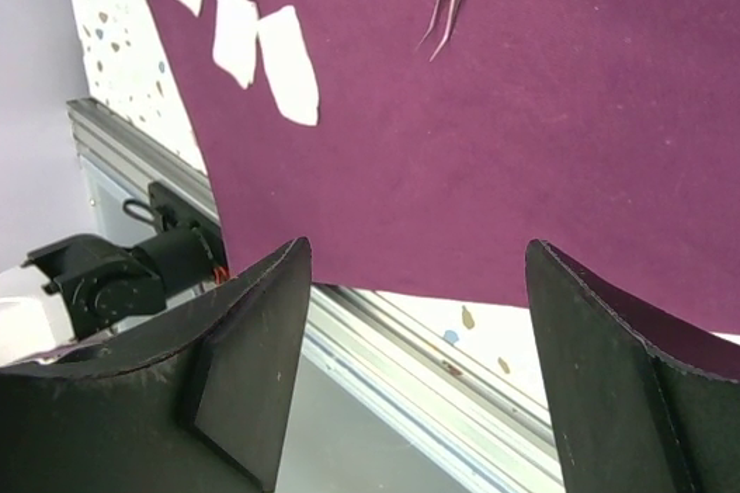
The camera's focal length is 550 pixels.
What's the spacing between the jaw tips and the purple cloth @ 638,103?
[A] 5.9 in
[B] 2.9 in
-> A
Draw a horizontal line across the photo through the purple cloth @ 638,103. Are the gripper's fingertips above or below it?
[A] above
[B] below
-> B
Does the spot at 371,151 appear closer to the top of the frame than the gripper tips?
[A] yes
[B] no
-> A
